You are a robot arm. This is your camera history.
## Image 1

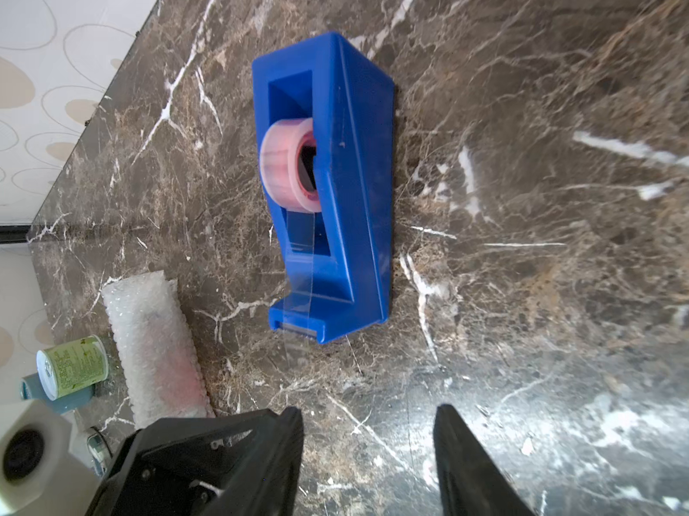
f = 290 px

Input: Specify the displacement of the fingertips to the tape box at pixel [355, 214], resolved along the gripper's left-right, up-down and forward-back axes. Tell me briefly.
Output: Travel 0.8cm left, 3.6cm up and 9.0cm forward.
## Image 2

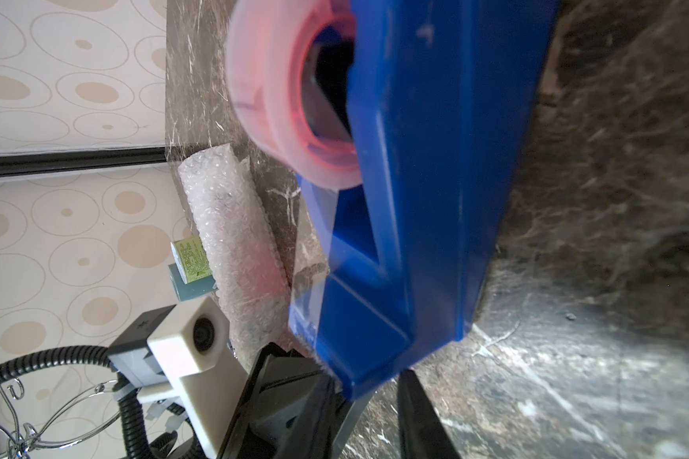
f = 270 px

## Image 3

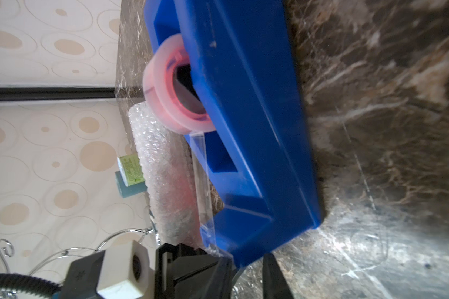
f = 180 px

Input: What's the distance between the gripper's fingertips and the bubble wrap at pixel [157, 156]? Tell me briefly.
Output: approx 19.5cm
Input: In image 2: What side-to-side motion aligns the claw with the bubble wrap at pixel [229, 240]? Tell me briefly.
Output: Roughly 13.2cm left.
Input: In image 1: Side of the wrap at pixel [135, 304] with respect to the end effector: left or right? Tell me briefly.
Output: Confirmed: left.
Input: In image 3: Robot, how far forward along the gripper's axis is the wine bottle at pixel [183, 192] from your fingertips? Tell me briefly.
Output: Looks like 14.3cm.
